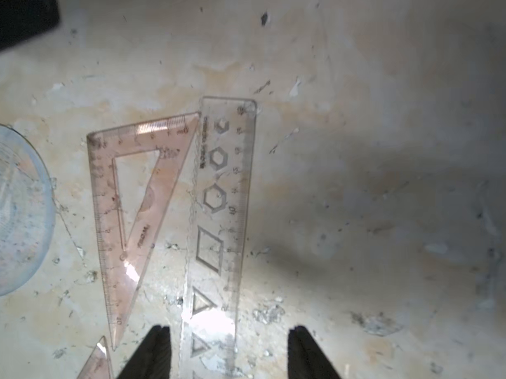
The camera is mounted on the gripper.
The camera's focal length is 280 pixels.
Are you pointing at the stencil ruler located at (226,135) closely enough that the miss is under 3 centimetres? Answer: No
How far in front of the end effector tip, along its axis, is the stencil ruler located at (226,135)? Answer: Roughly 86 millimetres ahead of the tips.
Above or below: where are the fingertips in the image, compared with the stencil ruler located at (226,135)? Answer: The fingertips appear below the stencil ruler located at (226,135) in the image.
